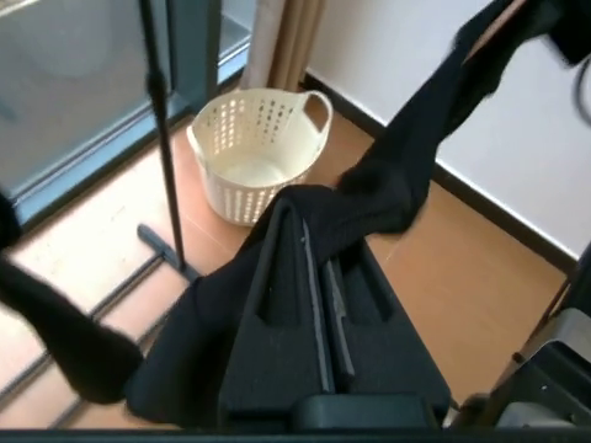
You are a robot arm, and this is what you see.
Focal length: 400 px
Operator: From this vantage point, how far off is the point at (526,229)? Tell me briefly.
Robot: Approximately 1.57 m.
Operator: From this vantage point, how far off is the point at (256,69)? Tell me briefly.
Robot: Approximately 1.43 m.
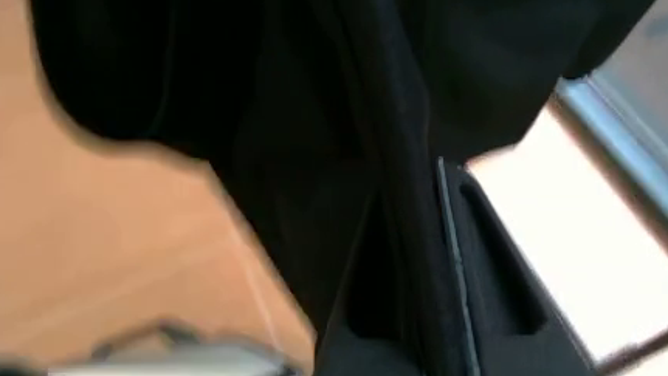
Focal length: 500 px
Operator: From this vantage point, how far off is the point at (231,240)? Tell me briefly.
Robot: Approximately 1.26 m.
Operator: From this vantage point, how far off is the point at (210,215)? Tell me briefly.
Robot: Approximately 1.30 m.
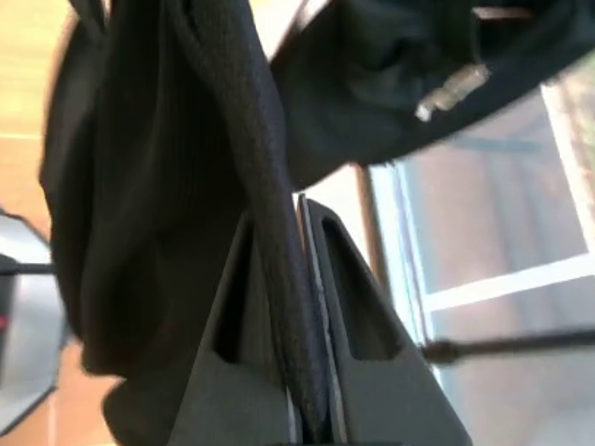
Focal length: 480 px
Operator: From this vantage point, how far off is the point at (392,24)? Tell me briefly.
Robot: Approximately 0.45 m.
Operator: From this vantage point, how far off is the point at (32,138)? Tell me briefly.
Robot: Approximately 1.22 m.
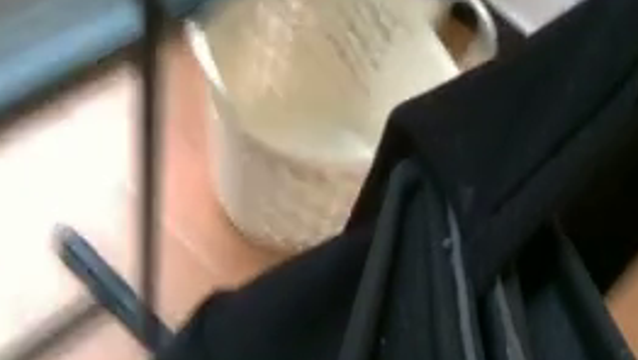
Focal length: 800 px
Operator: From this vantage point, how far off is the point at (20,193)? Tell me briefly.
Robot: Approximately 1.34 m.
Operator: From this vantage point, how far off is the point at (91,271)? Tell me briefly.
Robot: Approximately 1.25 m.
